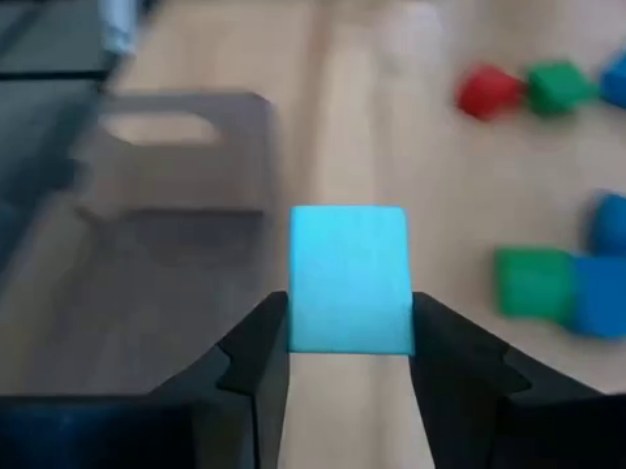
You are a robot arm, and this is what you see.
The camera sees the light-blue wooden cube @ column 347, row 279 at a depth of 10.1 cm.
Between the surface at column 385, row 59 and the surface at column 484, row 210, the one that lies farther from the camera is the surface at column 385, row 59.
The real-world distance between the light-blue wooden cube @ column 347, row 279 and the surface at column 22, row 288 is approximately 22.9 cm.
The depth of the surface at column 140, row 167 is 29.0 cm.
The surface at column 325, row 64 has a depth from the camera of 34.2 cm.
A string stretched from the surface at column 140, row 167 to the surface at column 484, row 210 would measure 22.6 cm.
Of the surface at column 307, row 378 and the surface at column 176, row 279, the more remote from the camera is the surface at column 176, row 279.
